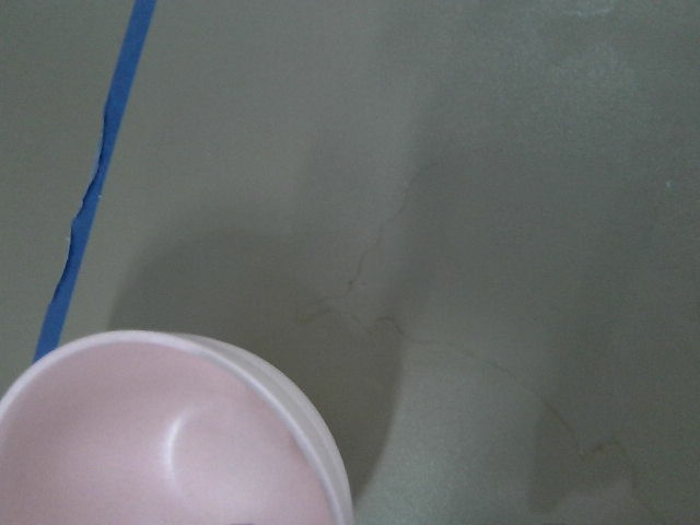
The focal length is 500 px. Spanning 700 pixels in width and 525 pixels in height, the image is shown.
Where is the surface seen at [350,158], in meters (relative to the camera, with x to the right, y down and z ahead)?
(0.000, -0.038, 0.189)

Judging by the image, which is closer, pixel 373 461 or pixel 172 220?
pixel 373 461

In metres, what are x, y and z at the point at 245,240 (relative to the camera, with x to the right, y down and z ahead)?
(-0.041, -0.008, 0.199)

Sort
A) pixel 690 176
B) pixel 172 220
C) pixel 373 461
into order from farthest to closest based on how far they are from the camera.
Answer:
pixel 172 220, pixel 373 461, pixel 690 176

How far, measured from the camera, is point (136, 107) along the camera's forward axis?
0.691ft

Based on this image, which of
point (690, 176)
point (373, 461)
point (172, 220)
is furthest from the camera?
point (172, 220)

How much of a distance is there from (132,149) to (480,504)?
0.193m

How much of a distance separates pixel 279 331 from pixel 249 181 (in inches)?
2.37

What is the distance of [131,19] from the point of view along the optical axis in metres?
0.211

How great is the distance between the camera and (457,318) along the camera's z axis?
180 mm

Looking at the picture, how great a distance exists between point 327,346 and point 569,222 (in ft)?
0.317

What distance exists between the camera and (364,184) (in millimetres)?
188

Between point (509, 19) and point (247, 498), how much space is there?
19.4 centimetres

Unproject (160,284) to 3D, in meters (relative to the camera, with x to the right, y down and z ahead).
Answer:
(-0.078, 0.010, 0.208)

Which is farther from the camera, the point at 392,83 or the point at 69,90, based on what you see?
the point at 69,90

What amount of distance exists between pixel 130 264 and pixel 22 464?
0.273 ft

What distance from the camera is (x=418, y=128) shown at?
0.183 meters

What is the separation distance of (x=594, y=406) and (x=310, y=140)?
0.138m

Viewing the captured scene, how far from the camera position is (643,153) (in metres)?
0.166

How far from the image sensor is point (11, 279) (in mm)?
226

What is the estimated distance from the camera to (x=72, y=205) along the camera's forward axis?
0.714 ft

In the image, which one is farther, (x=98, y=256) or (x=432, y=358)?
(x=98, y=256)

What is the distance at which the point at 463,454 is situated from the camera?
17.9cm
